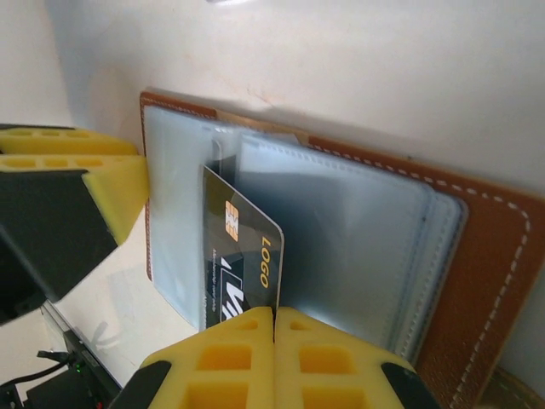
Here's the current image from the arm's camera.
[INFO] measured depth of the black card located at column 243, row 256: 4.2 inches
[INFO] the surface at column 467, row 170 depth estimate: 2.8 inches
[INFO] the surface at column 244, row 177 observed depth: 4.4 inches
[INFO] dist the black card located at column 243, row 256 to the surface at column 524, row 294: 2.9 inches
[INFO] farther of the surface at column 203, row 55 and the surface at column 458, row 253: The surface at column 203, row 55
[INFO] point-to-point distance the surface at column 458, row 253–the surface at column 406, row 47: 1.9 inches
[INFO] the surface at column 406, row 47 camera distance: 2.9 inches
